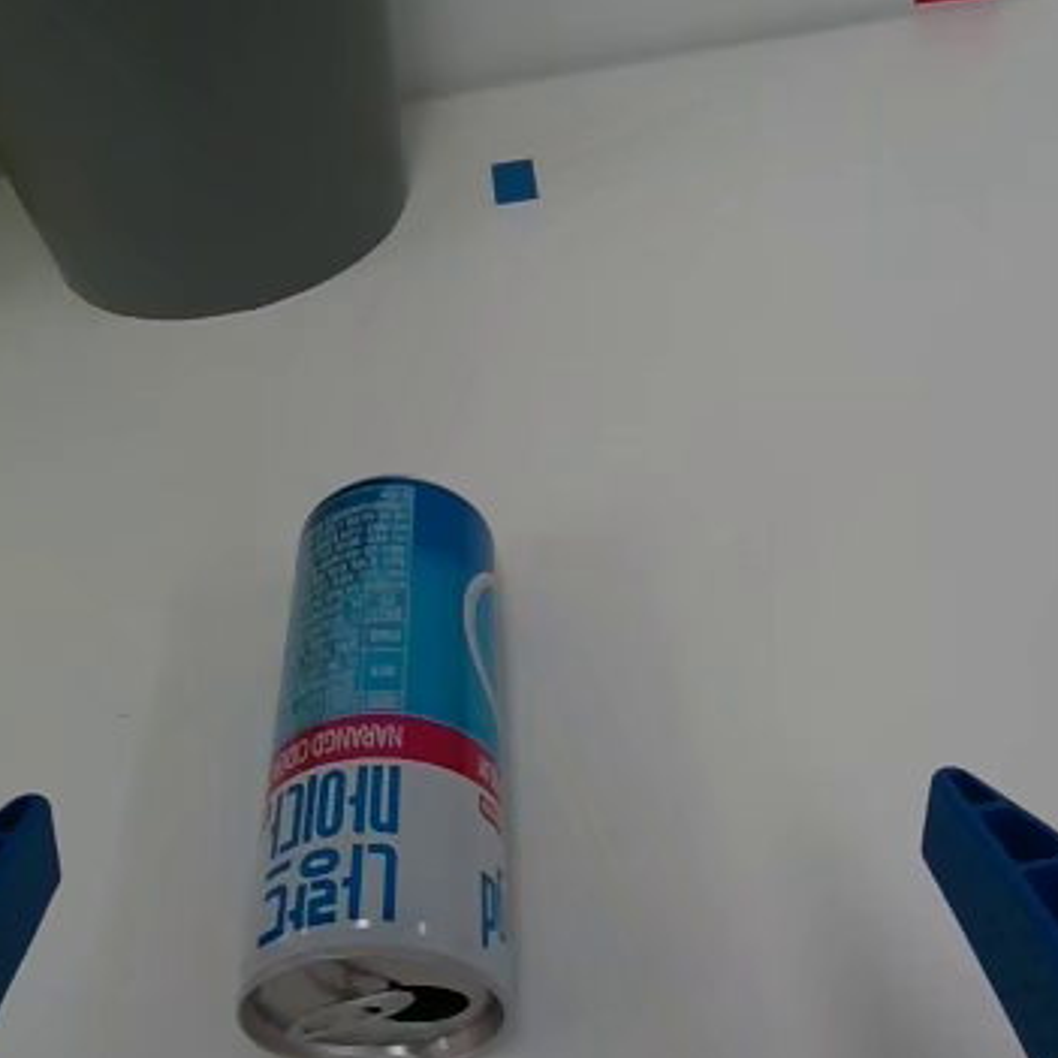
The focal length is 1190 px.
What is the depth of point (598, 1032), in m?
0.246
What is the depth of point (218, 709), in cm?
32.5
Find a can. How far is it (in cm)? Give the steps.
Pixel: (384, 824)
Edge pixels: (271, 762), (502, 789)
Size in the image = √((502 − 271)² + (789 − 762)²) = 233 px
Actual size ≈ 4.9 cm
Distance from the camera = focal length × actual size / size in the image = 1190 × 4.9 / 233 = 25.0 cm
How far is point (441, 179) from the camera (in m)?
0.536
